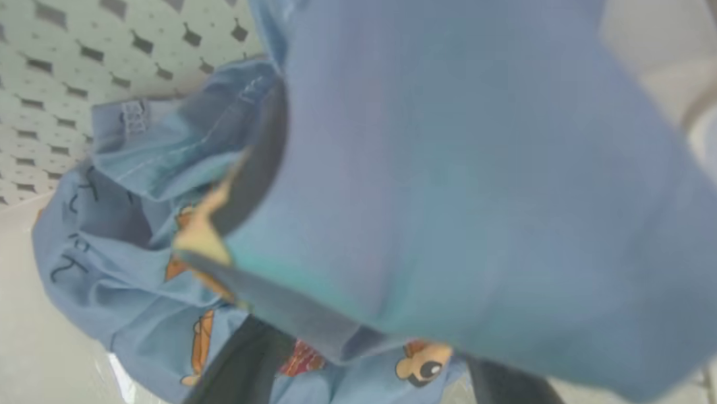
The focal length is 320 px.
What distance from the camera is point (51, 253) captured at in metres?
0.134

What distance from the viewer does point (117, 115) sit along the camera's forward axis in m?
0.111

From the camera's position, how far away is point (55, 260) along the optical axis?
0.434 feet

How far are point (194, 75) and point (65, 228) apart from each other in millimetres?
85

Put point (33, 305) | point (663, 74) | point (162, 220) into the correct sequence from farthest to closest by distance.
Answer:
1. point (663, 74)
2. point (33, 305)
3. point (162, 220)

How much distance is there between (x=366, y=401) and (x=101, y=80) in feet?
0.482

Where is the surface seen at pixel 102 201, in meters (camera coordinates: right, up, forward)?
(-0.100, 0.000, 0.131)

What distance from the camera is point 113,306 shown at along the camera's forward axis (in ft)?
0.443

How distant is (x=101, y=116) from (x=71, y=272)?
6.9 centimetres

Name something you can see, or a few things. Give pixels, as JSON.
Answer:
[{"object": "light blue cartoon-print fabric clothes", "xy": [460, 173]}]

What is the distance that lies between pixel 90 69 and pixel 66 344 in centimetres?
14.7

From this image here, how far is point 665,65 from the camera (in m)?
0.260

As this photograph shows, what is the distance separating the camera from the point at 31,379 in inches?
6.23

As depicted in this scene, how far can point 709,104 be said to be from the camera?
0.270 metres

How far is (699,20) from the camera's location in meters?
0.271

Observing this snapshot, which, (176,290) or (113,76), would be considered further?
(176,290)

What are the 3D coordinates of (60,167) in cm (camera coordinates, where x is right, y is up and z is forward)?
(-11.8, 1.4, 13.1)

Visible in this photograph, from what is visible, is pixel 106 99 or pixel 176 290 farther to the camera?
pixel 176 290
